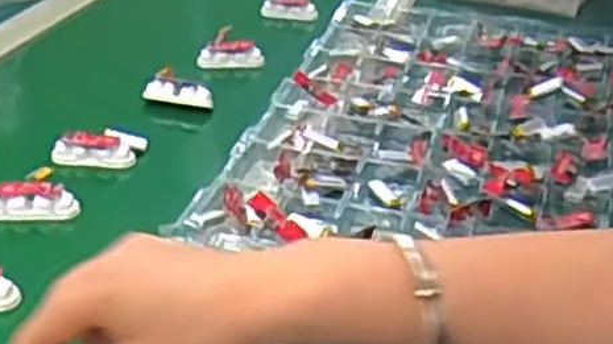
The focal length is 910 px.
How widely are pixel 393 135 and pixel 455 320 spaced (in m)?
0.362

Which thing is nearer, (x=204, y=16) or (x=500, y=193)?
(x=500, y=193)

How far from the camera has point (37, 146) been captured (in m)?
1.053

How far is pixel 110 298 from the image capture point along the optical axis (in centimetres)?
37.8

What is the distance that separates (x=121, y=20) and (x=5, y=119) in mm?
170

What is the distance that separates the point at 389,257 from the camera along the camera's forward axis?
373 millimetres

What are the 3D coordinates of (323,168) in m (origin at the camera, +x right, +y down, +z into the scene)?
(0.013, -0.003, 0.661)

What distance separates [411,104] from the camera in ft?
2.539

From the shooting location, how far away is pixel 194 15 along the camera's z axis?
1130 mm

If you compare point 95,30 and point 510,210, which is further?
point 95,30

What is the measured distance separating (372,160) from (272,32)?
0.364m

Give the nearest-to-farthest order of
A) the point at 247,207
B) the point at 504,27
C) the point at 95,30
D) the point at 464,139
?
the point at 247,207 < the point at 464,139 < the point at 504,27 < the point at 95,30

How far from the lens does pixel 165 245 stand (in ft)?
1.287

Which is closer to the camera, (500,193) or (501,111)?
(500,193)

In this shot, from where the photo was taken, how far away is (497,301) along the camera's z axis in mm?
368

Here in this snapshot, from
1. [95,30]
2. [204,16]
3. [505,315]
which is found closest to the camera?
[505,315]

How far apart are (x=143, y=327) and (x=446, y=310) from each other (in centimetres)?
12.5

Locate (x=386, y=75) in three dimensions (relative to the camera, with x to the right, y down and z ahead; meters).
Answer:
(0.072, -0.086, 0.810)

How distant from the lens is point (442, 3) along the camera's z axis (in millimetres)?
999

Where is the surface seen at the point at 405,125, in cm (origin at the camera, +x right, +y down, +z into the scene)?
(8.0, -3.7, 73.3)

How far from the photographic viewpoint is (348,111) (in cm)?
74.8

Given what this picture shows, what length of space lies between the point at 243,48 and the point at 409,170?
10.39 inches

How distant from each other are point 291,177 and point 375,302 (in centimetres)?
28.6
